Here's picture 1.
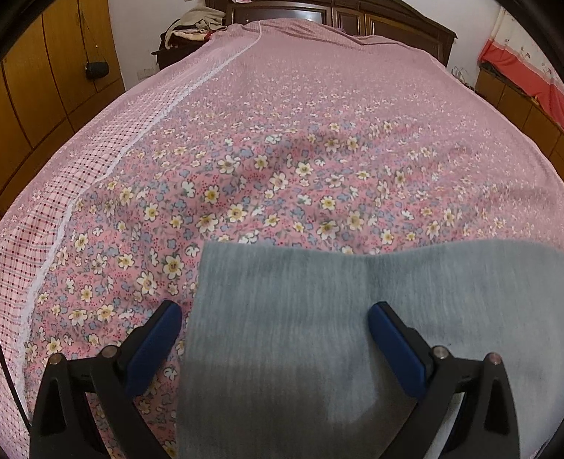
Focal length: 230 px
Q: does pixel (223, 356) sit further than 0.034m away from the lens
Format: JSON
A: {"result": true}
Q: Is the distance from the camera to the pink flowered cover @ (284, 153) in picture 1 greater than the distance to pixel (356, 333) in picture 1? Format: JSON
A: {"result": true}
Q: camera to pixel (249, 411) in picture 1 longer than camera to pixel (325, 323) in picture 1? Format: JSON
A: {"result": false}
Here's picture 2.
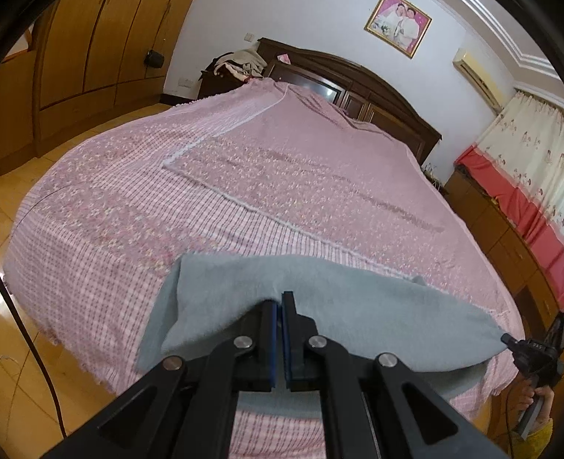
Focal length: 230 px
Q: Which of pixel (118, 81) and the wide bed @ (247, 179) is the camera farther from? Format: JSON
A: {"result": "pixel (118, 81)"}
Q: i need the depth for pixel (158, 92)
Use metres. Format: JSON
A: {"result_m": 1.764}
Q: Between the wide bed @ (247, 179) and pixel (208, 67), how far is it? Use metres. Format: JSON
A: {"result_m": 2.044}
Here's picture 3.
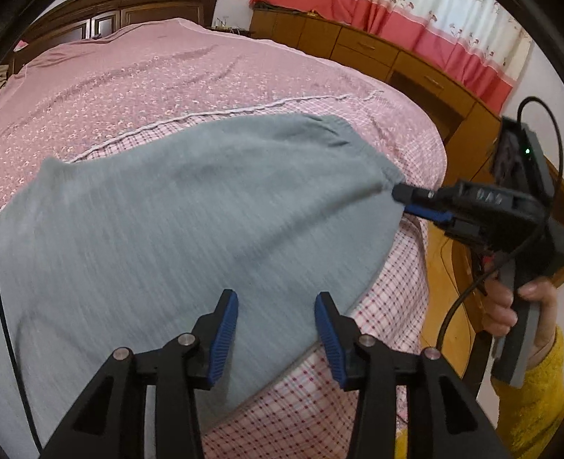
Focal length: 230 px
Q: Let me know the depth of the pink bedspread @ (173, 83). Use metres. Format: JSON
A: {"result_m": 0.235}
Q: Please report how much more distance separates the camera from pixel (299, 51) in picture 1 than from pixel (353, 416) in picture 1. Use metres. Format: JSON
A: {"result_m": 0.413}
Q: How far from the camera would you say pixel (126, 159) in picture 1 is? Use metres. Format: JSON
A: {"result_m": 0.120}
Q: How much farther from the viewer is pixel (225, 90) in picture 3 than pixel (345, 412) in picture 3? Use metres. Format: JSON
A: {"result_m": 0.151}
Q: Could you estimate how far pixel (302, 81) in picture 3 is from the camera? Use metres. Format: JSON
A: {"result_m": 0.340}
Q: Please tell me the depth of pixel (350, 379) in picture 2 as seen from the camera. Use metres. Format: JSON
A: {"result_m": 0.054}
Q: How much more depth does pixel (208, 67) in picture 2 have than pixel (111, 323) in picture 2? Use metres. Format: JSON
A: {"result_m": 1.496}
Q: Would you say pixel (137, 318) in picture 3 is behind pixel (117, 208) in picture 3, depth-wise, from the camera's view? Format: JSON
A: {"result": false}
